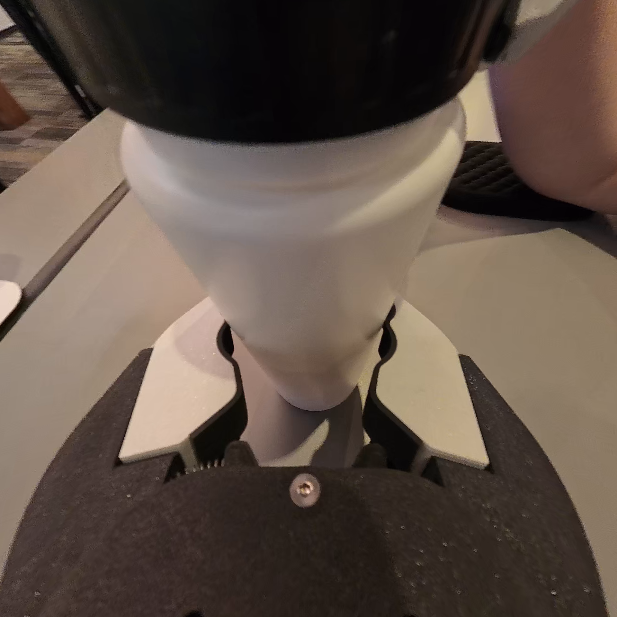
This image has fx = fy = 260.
farther from lens, the surface at (140,320) or the surface at (167,242) ... The surface at (167,242).
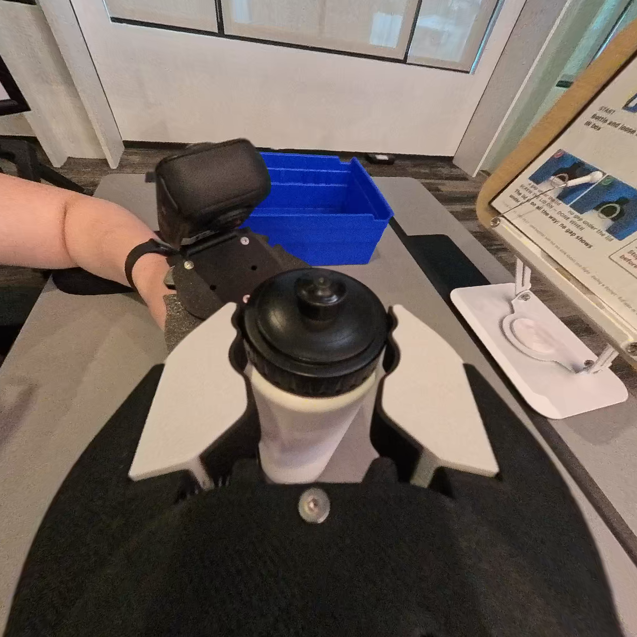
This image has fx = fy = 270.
farther from lens, the surface at (400,457) or the surface at (357,467) ... The surface at (357,467).
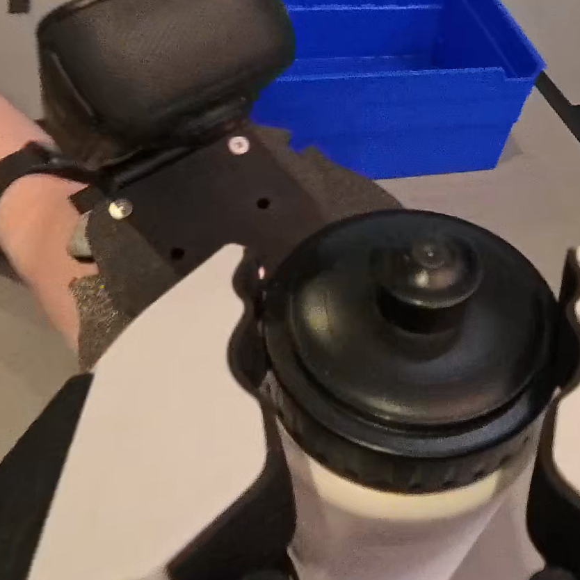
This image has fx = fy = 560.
farther from lens, the surface at (375,189) or the surface at (487,447) ... The surface at (375,189).
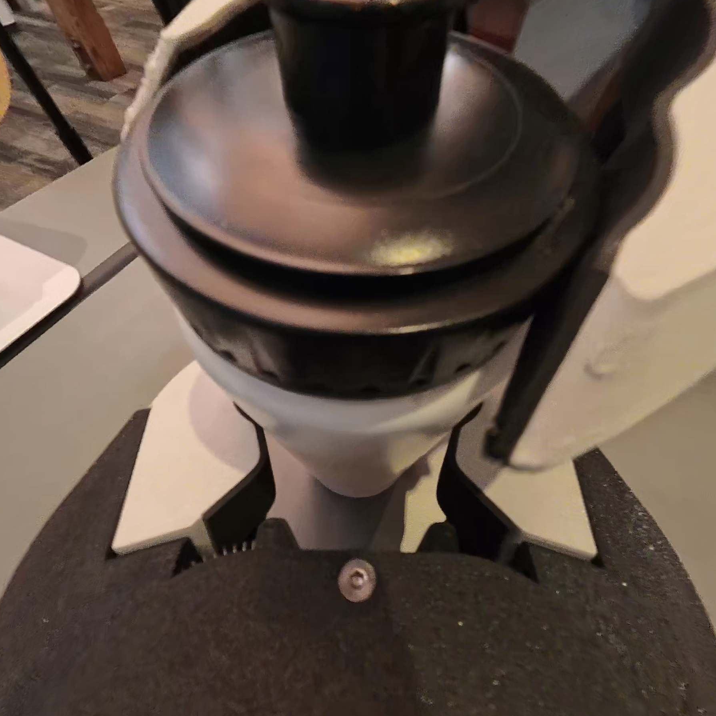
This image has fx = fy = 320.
farther from lens, the surface at (150,271) or the surface at (467,472) ... The surface at (150,271).
